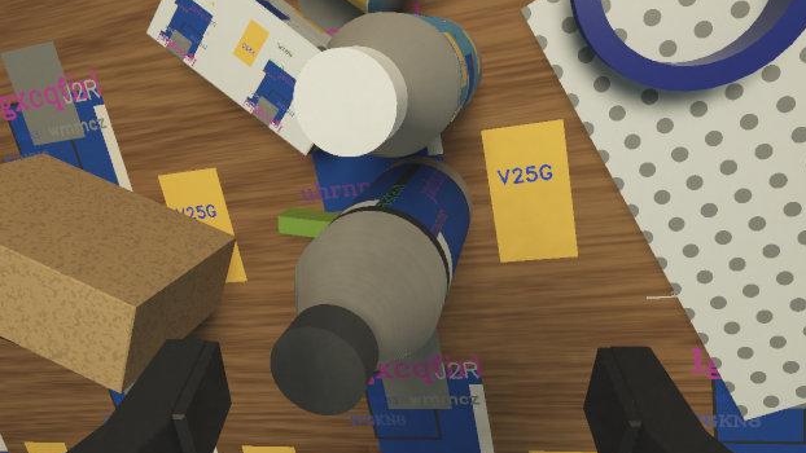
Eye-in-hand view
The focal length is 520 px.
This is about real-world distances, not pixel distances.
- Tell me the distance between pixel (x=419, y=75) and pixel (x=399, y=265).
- 6.5 centimeters.
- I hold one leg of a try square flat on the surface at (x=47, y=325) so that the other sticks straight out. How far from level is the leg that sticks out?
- 90 degrees.
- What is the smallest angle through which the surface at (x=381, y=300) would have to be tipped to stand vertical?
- 27 degrees.
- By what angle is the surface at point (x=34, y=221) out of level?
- 90 degrees.
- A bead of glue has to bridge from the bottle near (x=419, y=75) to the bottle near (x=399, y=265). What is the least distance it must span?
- 2.3 centimeters.
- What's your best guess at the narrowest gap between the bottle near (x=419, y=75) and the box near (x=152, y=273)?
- 13.7 centimeters.
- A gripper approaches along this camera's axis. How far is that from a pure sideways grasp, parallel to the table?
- 65 degrees.
